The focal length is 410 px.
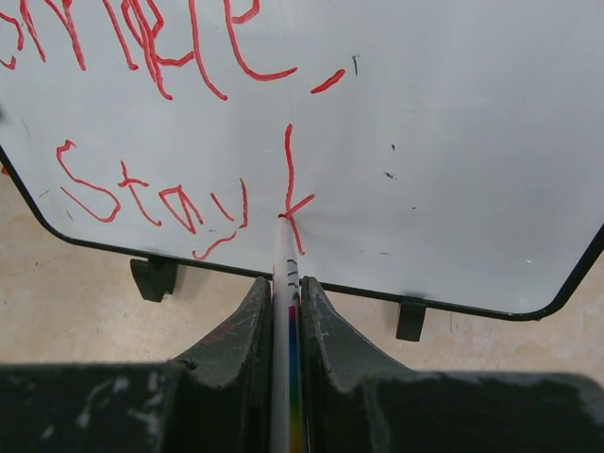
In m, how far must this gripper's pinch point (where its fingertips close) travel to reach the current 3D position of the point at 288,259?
0.013

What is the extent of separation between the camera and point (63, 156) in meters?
0.211

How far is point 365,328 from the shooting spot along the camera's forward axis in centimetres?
24.7

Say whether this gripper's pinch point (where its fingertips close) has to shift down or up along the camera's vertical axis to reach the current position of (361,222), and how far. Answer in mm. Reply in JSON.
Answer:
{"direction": "up", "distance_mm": 23}

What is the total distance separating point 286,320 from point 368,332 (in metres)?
0.151

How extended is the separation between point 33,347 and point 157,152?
0.606 feet

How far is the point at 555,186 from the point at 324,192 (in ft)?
0.304

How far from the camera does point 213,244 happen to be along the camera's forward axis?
9.00 inches

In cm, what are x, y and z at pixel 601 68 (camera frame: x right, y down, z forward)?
(9.4, -4.9, 12.7)

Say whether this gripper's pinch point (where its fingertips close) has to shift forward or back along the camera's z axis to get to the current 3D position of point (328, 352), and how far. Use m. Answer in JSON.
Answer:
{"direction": "back", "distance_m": 0.070}

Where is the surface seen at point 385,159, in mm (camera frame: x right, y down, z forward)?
(34, -27, 167)

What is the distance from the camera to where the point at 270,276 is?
0.774 ft

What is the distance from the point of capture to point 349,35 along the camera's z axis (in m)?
0.138

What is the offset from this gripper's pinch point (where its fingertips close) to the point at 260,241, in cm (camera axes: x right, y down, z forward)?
(-1.8, -1.4, 6.9)

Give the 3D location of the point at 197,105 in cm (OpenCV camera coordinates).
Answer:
(-4.4, -5.1, 17.1)

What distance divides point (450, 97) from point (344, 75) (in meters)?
0.038

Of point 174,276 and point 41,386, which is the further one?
point 174,276

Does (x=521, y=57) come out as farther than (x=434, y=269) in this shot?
No

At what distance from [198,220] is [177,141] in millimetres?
48

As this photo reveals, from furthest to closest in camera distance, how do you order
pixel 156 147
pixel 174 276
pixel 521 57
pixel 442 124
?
pixel 174 276, pixel 156 147, pixel 442 124, pixel 521 57

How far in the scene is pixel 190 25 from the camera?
148 millimetres

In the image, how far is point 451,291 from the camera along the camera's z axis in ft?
0.681

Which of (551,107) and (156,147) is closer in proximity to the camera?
(551,107)

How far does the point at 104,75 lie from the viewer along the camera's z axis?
172 millimetres

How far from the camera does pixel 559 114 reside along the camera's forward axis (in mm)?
139

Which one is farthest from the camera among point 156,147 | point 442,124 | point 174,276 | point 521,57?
point 174,276

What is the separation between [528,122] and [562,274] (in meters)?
0.082
